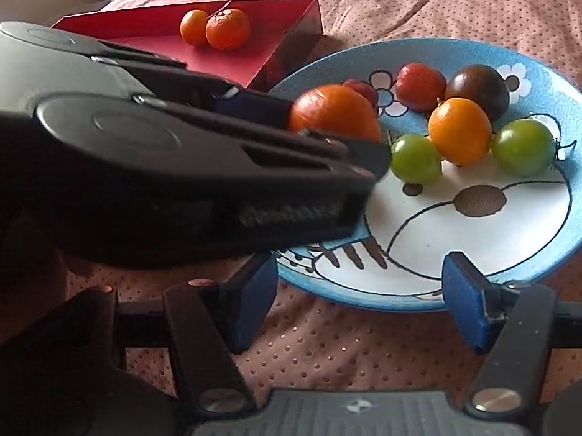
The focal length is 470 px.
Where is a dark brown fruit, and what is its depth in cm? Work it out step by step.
Position in the image: (477, 82)
Endpoints: (454, 75), (508, 103)
Apparent size = √((508 − 454)² + (103 − 75)²) = 61 px
Physical size ≈ 3.6 cm
Depth = focal length × physical size / apparent size = 470 × 3.6 / 61 = 27.7 cm
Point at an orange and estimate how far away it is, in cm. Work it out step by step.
Position in the image: (459, 130)
Endpoints: (441, 104), (481, 158)
Apparent size = √((481 − 441)² + (158 − 104)²) = 67 px
Physical size ≈ 3.6 cm
Depth = focal length × physical size / apparent size = 470 × 3.6 / 67 = 25.3 cm
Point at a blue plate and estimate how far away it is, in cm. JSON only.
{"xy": [515, 228], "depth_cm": 21.4}
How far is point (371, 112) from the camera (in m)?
0.19
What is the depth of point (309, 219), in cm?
10.8
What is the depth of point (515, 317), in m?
0.08
